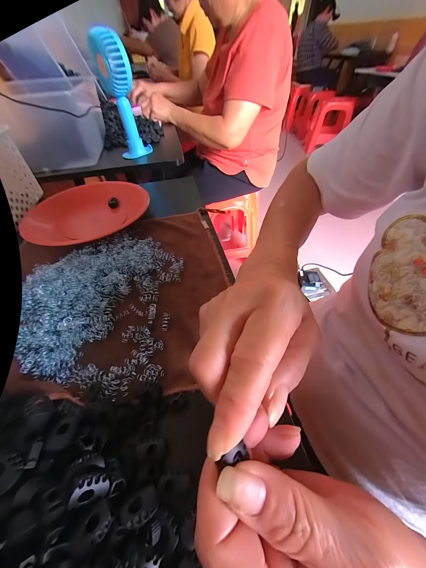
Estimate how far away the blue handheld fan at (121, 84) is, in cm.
50.0
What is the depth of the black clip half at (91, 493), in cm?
12.1
